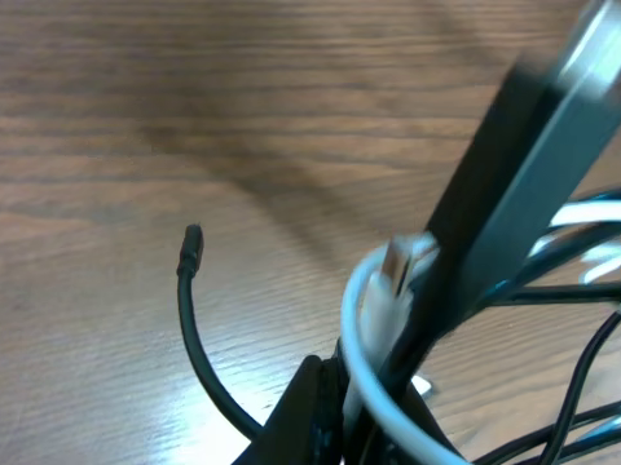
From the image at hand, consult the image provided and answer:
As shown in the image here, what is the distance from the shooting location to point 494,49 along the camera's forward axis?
291mm

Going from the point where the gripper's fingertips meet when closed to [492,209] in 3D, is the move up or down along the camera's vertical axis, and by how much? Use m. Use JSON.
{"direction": "up", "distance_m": 0.037}

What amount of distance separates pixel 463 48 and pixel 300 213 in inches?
6.55

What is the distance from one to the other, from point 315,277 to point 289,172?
2.55 inches

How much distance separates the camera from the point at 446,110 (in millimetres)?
280

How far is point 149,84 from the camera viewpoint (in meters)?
0.239

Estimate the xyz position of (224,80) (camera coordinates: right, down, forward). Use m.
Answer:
(-0.049, -0.088, 0.248)

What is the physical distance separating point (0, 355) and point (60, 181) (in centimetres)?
9.0

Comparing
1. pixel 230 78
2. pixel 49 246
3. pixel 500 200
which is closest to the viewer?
pixel 500 200

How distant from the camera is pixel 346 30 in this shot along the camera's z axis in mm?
266

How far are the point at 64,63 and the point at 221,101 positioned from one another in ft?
0.262

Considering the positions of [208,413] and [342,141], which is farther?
[342,141]

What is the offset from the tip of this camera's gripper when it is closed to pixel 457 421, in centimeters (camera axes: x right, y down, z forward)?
(9.0, 9.4, 17.8)

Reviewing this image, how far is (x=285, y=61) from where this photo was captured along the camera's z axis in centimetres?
25.7

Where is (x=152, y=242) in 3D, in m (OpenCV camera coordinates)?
(-0.085, 0.005, 0.237)

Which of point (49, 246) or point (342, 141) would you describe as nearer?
point (49, 246)

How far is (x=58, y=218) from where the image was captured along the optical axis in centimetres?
22.7

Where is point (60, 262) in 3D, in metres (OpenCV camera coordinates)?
(-0.127, 0.016, 0.227)

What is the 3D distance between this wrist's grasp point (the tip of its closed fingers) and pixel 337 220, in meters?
0.170

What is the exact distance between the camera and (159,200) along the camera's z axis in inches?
9.38

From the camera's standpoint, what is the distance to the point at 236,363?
0.799 ft

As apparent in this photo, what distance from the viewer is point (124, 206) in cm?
23.4

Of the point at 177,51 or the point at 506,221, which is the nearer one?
the point at 506,221

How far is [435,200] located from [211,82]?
15.7cm

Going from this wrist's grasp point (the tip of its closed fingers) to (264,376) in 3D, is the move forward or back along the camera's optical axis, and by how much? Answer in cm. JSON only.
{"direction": "forward", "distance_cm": 15.2}

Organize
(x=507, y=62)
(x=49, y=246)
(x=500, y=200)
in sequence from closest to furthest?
(x=500, y=200) → (x=49, y=246) → (x=507, y=62)

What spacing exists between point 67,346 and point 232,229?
0.101 metres
